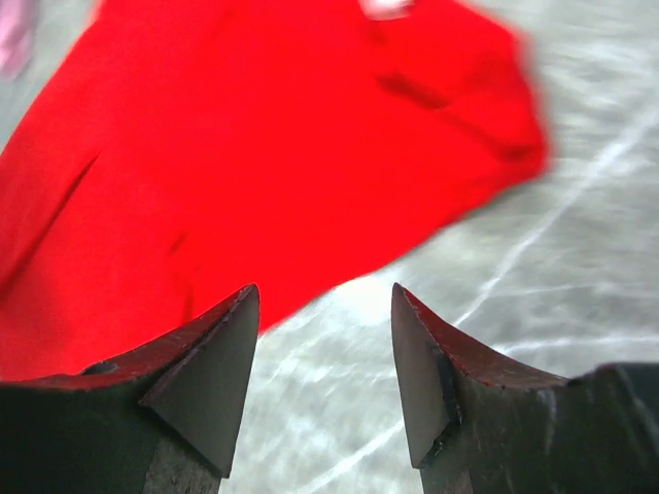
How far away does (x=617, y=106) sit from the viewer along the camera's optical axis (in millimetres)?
190

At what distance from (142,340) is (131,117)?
0.609 feet

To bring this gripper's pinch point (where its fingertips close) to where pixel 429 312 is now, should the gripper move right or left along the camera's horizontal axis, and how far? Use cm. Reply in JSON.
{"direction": "right", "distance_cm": 3.2}

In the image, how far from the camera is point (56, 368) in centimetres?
41.4

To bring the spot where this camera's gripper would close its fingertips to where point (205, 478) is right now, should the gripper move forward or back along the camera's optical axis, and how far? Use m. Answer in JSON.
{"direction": "back", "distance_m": 0.058}

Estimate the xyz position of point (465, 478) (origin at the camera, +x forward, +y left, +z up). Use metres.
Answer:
(0.069, -0.022, -0.040)

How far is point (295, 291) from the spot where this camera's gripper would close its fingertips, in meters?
0.127

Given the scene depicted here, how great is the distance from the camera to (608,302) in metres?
0.202

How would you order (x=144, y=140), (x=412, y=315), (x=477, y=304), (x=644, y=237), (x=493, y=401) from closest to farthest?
(x=493, y=401)
(x=412, y=315)
(x=644, y=237)
(x=477, y=304)
(x=144, y=140)

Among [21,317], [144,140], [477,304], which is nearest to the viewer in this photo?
[477,304]

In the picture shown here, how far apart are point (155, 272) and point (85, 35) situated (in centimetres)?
20.4

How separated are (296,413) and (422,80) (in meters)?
0.237

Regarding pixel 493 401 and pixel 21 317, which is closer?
pixel 493 401

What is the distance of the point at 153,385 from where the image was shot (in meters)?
0.067

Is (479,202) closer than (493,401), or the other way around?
(493,401)

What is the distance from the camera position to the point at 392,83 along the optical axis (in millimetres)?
222

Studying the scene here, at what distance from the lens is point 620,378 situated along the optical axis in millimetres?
33

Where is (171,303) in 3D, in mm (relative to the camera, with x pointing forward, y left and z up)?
(325, 134, -47)

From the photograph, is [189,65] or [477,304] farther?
[189,65]

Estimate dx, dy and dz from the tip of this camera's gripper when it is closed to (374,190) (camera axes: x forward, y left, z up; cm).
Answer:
(9.0, -2.7, 5.0)

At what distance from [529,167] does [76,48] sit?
1.198ft

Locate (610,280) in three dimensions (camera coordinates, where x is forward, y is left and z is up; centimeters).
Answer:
(20.0, -13.6, -1.8)

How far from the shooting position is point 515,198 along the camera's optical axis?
0.702 feet

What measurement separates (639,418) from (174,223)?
32.2 centimetres

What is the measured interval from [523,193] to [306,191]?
12.7cm

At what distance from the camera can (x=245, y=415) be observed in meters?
0.316

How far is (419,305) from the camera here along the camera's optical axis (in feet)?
0.399
